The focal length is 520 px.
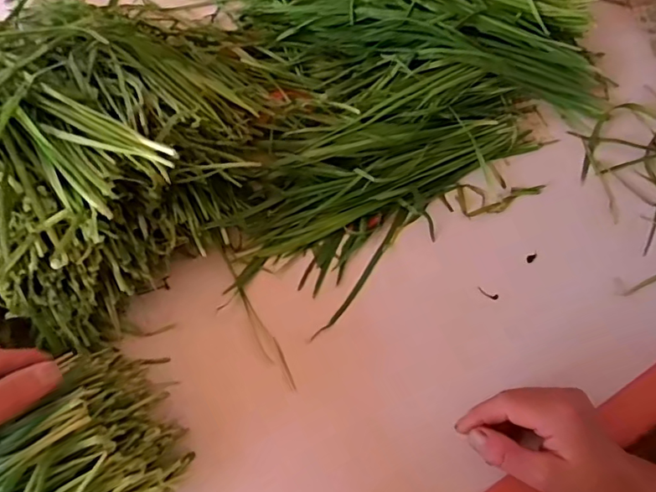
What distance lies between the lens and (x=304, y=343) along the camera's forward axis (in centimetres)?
42.9

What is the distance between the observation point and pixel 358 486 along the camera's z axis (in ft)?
1.288

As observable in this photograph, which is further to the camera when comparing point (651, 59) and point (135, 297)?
point (651, 59)

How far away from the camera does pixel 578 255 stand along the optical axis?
1.424ft

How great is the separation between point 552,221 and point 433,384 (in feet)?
0.597

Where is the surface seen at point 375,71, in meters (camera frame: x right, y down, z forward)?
(0.048, -0.174, 0.518)

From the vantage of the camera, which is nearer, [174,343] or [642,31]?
[174,343]

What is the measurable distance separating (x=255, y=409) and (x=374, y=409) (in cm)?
9.3

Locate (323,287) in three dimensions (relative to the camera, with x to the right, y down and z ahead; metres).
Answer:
(-0.003, 0.035, 0.450)

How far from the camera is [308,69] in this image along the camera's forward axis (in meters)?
0.545

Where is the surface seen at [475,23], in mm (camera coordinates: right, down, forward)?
(143, -215, 491)

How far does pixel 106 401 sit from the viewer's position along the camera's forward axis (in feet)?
1.208

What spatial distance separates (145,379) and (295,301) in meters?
0.131

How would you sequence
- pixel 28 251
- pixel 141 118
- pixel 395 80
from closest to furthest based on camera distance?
pixel 28 251
pixel 141 118
pixel 395 80

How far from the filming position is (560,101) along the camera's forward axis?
1.609ft

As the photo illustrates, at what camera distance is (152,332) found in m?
0.448

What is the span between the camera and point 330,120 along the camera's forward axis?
0.481 metres

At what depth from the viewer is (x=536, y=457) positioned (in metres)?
0.328

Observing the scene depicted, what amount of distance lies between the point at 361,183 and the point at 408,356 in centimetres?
15.6

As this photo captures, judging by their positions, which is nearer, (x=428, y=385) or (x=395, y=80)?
(x=428, y=385)

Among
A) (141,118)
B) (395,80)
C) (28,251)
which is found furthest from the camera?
(395,80)

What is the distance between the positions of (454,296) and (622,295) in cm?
14.3

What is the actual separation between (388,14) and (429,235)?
0.755ft
